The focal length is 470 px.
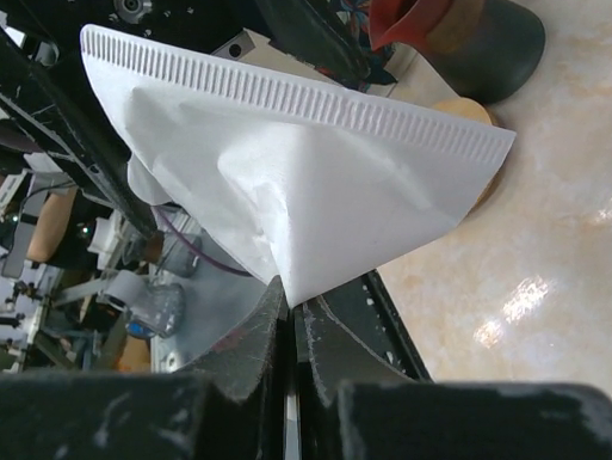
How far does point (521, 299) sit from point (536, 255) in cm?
3.5

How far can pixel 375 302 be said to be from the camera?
19.09 inches

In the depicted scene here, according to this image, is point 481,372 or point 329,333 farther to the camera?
point 481,372

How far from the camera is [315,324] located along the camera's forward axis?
0.100 metres

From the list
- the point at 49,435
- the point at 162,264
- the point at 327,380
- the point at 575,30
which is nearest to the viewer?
the point at 49,435

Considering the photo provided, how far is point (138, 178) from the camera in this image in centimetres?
16.3

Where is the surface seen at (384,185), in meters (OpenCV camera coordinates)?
(0.019, -0.011, 0.115)

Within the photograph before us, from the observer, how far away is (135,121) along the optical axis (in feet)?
0.404

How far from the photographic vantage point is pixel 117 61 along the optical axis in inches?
4.62

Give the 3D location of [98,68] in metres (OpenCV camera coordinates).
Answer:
(-0.055, -0.042, 0.121)

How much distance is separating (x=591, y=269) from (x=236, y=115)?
0.296 meters

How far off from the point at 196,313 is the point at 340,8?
2.024 feet

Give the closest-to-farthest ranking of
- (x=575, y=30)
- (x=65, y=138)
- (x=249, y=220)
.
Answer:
(x=249, y=220) → (x=65, y=138) → (x=575, y=30)

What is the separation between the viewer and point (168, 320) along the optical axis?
3.087 ft

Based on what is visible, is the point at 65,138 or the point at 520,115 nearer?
the point at 65,138

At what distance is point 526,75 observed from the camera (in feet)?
1.279

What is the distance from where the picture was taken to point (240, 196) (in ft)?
0.424

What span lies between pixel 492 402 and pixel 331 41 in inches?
5.83

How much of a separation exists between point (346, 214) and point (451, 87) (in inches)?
14.08

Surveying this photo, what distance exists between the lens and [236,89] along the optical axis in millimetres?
111

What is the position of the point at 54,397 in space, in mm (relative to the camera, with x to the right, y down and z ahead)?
(-18, 12, 33)

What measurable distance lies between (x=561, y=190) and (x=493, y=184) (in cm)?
6.0

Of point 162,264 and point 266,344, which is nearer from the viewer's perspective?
point 266,344
